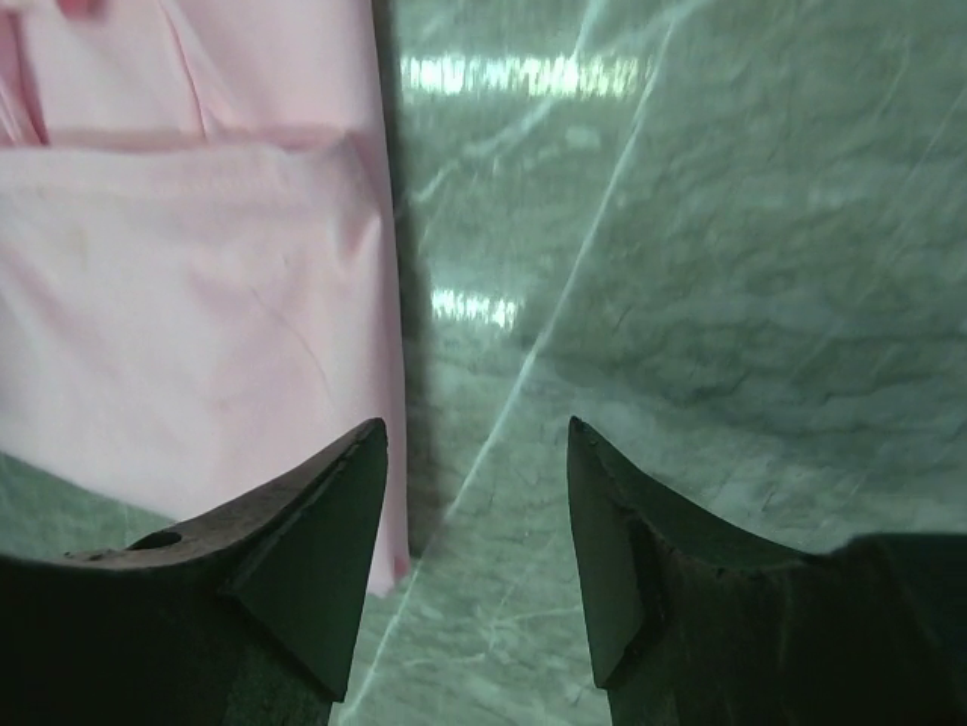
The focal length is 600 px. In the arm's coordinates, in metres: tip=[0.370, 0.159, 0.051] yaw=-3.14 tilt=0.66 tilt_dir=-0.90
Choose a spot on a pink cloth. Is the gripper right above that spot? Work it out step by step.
Pink cloth: pixel (200, 295)
Spot straight below the gripper: (532, 379)
Gap right in the image ≈ -0.125 m
Gap up in the image ≈ 0.015 m
Image right, in the arm's axes = (cos(yaw), sin(yaw)) = (cos(-3.14), sin(-3.14)) = (-1.000, -0.002)
Image up, in the arm's axes = (-sin(yaw), cos(yaw)) = (0.002, -1.000)
Move = gap right · image right + gap up · image up = -0.125 · (-1.000, -0.002) + 0.015 · (0.002, -1.000) = (0.125, -0.015) m
Target = tip + move = (0.370, 0.159) + (0.125, -0.015) = (0.495, 0.144) m
Length of the move = √(0.125² + (-0.015)²) = 0.126 m
Lined up (within 0.02 m)? 0.126 ≥ 0.02, so no
